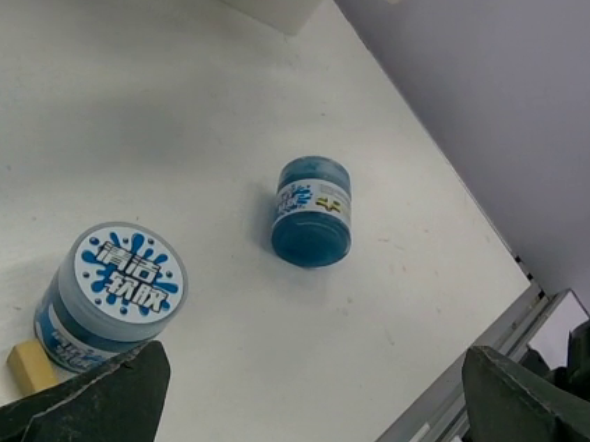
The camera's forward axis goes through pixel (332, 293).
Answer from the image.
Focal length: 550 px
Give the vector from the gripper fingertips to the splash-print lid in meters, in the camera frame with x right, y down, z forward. (-0.100, -0.025, 0.136)
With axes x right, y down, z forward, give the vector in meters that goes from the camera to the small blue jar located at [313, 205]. (-0.015, -0.068, 0.424)
